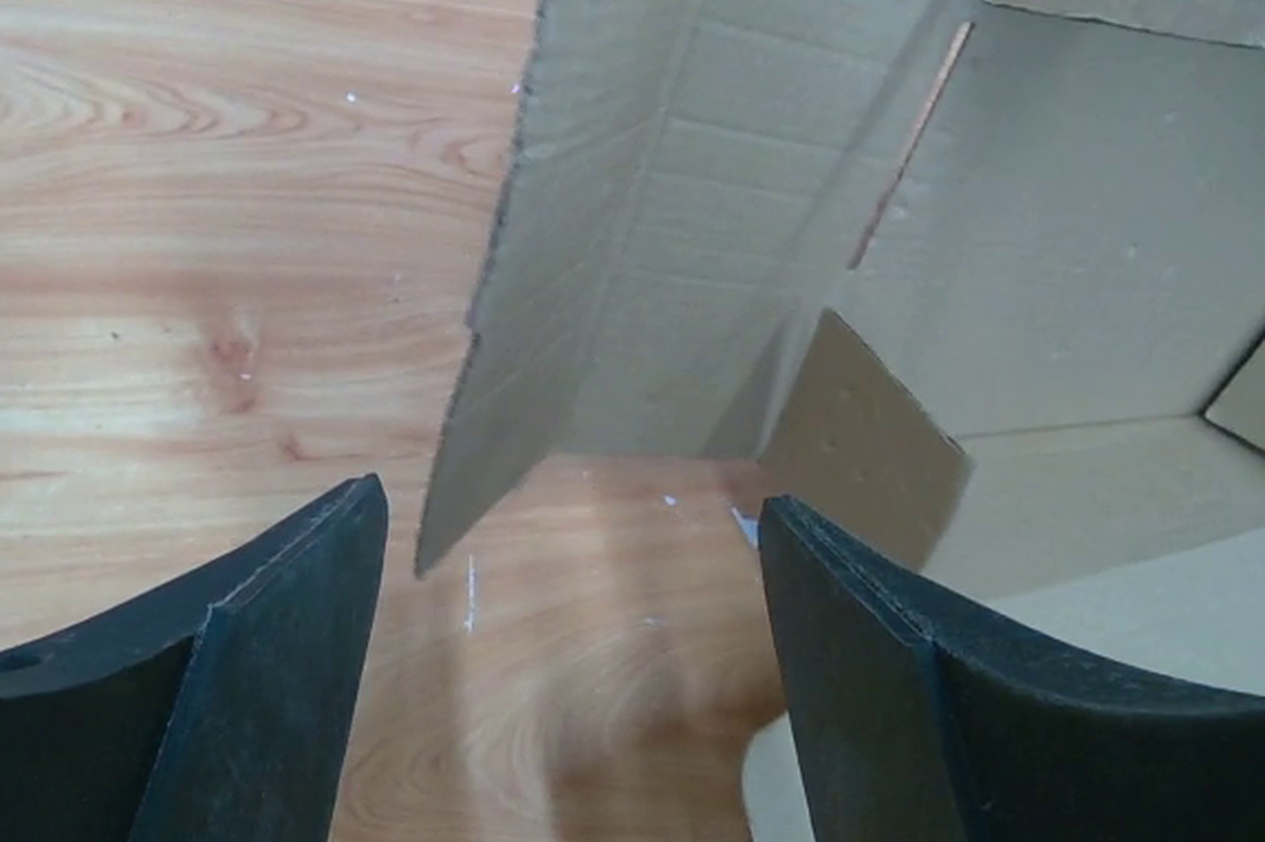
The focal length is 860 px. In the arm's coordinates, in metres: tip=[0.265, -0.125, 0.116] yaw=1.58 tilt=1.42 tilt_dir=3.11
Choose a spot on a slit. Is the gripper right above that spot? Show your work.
Slit: pixel (917, 128)
Going straight down, the gripper lands at: (461, 653)
Gap right in the image: about 0.074 m
Gap up in the image: about 0.097 m
Image right, in the arm's axes = (cos(yaw), sin(yaw)) = (cos(1.58), sin(1.58)) = (-0.009, 1.000)
Image up, in the arm's axes = (-sin(yaw), cos(yaw)) = (-1.000, -0.009)
Move = gap right * image right + gap up * image up = 0.074 * (-0.009, 1.000) + 0.097 * (-1.000, -0.009) = (-0.098, 0.073) m
Target = tip + move = (0.265, -0.125) + (-0.098, 0.073) = (0.167, -0.052) m
Length of the move = sqrt((-0.098)^2 + 0.073^2) = 0.122 m
Lined up (within 0.02 m)? 0.122 >= 0.02, so no
